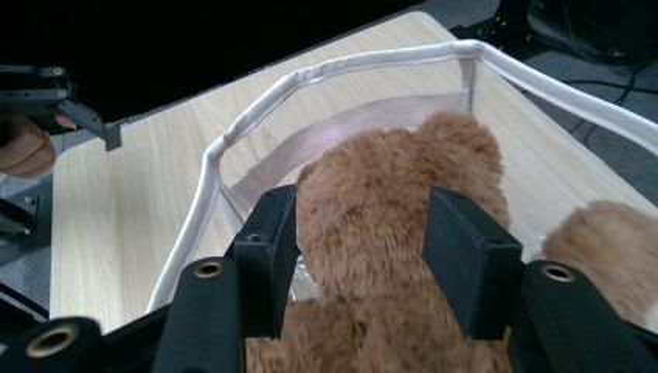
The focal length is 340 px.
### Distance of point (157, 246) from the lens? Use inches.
About 14.9 in

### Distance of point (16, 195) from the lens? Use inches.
About 51.2 in

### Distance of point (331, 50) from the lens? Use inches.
About 20.6 in

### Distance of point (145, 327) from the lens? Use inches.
About 2.4 in

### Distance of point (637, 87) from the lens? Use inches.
About 49.7 in

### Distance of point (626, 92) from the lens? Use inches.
About 49.8 in

